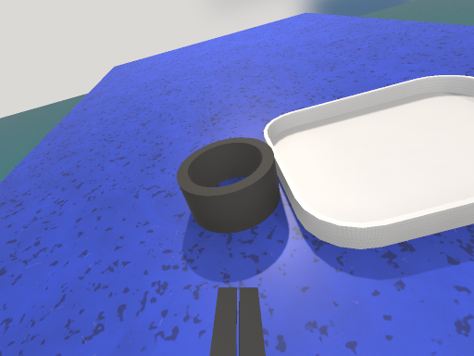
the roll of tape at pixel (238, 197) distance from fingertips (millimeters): 126
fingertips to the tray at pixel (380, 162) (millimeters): 240
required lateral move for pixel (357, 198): right
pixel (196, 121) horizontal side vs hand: left
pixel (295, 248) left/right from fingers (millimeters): right 48
